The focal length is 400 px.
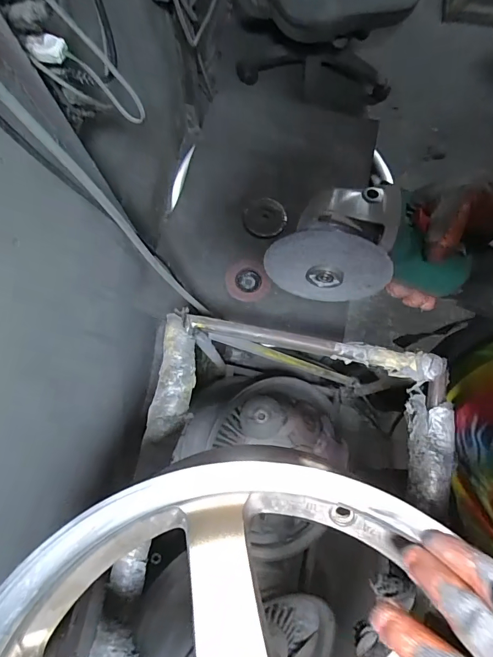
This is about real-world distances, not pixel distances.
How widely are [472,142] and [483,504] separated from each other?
4.129ft

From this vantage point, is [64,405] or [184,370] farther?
[64,405]

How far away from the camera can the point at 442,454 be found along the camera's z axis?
0.447 metres

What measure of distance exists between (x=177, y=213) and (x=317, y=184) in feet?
1.019

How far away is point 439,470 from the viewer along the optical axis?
444 mm

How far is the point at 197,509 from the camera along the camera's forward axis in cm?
29.5

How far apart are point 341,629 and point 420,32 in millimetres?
1699

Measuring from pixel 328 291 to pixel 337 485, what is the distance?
15.1 cm

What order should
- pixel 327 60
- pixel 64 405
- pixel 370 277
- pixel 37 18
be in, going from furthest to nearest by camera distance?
pixel 327 60, pixel 64 405, pixel 37 18, pixel 370 277

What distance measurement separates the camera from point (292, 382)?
2.857 feet

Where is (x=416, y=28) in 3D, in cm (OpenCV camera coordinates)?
(53.1, -93.6, 125.2)

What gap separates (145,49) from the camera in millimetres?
989

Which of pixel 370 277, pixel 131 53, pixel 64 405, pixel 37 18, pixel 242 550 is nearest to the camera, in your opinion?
pixel 242 550

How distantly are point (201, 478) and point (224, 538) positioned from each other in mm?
46

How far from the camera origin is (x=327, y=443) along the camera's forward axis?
0.876m

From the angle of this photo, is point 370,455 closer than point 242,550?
No

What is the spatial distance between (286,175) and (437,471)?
2.157 ft

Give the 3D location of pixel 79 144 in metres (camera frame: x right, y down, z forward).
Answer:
(-0.227, -0.251, 0.545)

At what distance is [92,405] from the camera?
32.47 inches

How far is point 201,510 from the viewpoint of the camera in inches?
11.57

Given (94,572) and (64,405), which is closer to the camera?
(94,572)

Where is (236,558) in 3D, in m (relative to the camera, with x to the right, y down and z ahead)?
(-0.007, 0.158, 0.275)

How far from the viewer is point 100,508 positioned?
269 millimetres
